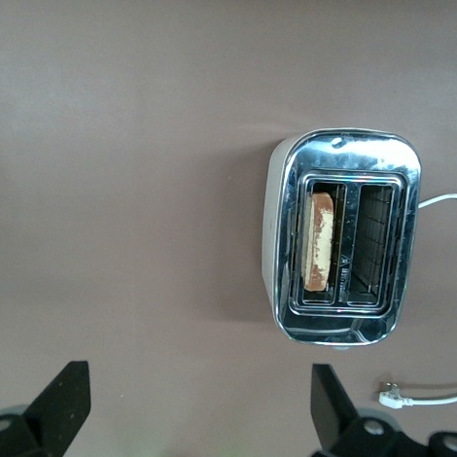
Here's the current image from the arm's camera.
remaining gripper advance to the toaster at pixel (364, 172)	24.5 centimetres
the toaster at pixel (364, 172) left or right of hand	right
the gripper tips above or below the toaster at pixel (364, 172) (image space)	below
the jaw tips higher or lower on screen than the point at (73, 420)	higher
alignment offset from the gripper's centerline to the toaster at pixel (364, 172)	right 15.6 centimetres; up 9.8 centimetres
